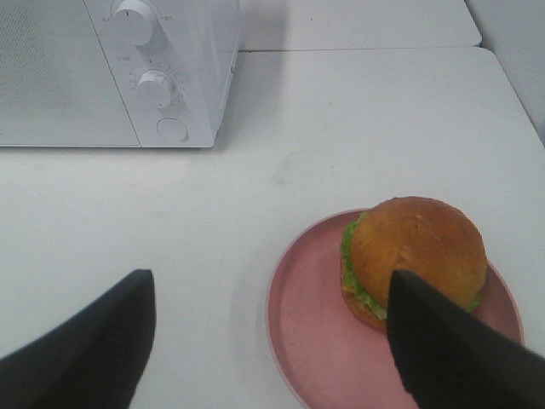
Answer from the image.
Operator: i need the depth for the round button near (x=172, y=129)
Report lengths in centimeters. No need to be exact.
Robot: 50 centimeters
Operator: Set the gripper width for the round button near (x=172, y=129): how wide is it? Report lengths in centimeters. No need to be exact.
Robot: 4 centimeters
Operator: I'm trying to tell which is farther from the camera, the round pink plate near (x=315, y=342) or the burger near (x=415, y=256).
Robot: The round pink plate
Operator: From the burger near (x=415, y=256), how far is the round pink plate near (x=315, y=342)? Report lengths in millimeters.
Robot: 118 millimeters
